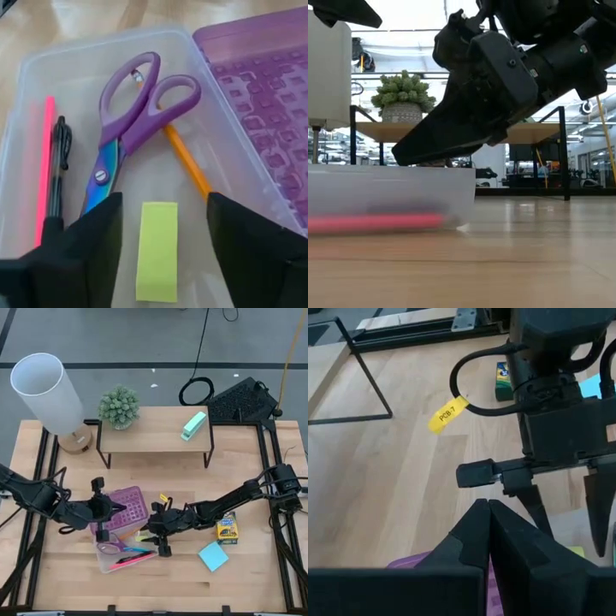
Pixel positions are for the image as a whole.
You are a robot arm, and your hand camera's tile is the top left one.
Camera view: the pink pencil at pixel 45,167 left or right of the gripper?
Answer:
Confirmed: left.
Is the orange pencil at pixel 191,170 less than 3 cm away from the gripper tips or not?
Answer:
no
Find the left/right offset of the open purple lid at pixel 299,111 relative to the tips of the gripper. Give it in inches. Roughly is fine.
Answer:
Roughly 4 in to the right for the open purple lid at pixel 299,111.
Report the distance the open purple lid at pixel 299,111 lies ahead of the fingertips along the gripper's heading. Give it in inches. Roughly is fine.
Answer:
Approximately 4 in.
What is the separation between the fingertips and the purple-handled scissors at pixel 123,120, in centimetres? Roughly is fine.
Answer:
approx 9 cm
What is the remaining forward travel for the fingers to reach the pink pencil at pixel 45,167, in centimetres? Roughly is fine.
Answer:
The pink pencil at pixel 45,167: 7 cm.
